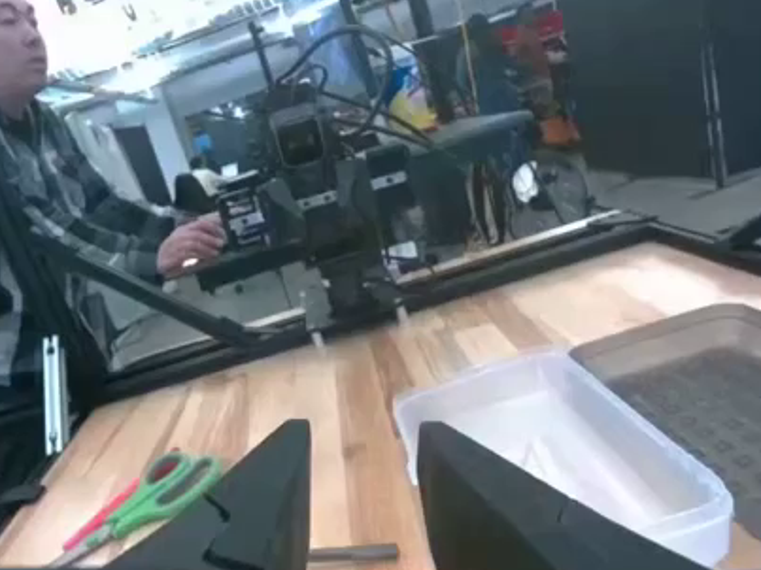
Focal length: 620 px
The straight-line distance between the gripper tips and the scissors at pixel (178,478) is forty-four centimetres.
